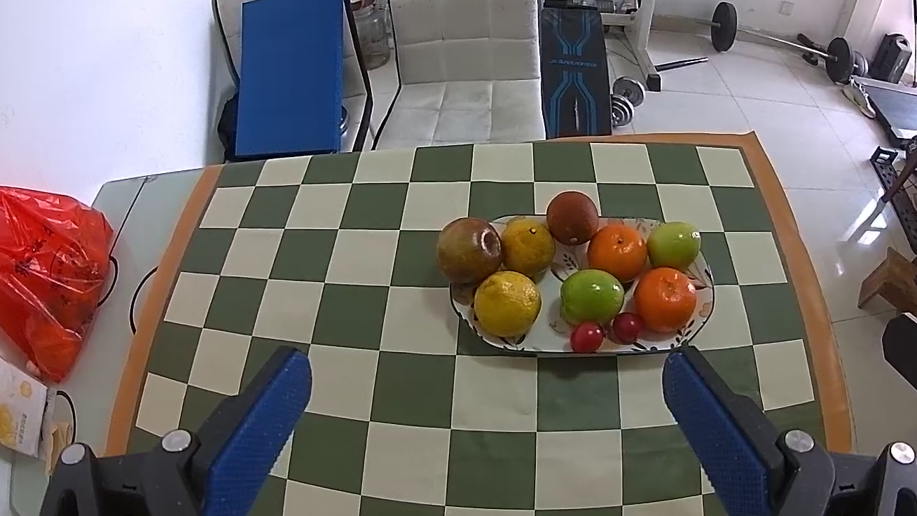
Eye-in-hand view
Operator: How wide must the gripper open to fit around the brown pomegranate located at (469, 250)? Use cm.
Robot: Approximately 6 centimeters
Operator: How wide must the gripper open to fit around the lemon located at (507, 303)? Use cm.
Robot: Approximately 6 centimeters
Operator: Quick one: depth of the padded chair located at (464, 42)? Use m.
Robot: Approximately 1.08 meters
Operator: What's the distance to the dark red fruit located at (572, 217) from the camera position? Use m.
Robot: Approximately 0.41 meters
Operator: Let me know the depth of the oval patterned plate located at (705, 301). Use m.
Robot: Approximately 0.40 meters
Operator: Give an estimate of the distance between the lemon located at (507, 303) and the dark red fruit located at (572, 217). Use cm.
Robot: Approximately 11 centimeters
